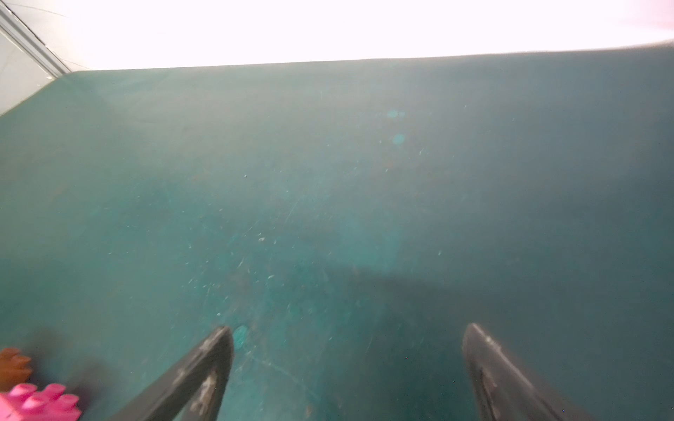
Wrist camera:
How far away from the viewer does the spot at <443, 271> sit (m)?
0.172 meters
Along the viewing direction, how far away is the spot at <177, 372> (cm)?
7.1 centimeters
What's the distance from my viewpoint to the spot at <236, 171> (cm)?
27.6 centimeters
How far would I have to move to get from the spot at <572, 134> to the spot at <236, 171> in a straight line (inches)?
13.8 inches
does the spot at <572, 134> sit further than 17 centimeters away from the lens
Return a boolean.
True
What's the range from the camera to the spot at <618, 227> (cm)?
17.0 centimeters
